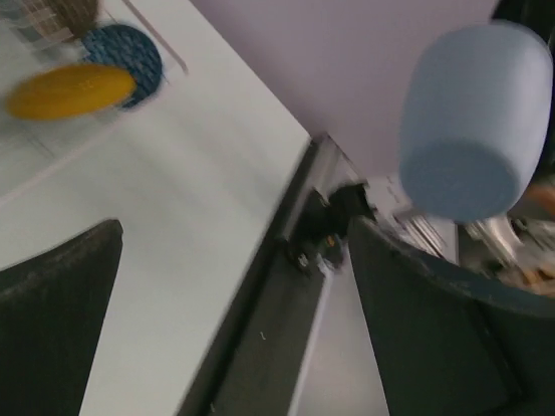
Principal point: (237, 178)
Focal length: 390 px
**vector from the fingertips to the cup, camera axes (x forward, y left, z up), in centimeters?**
(2.1, -10.8, 4.4)

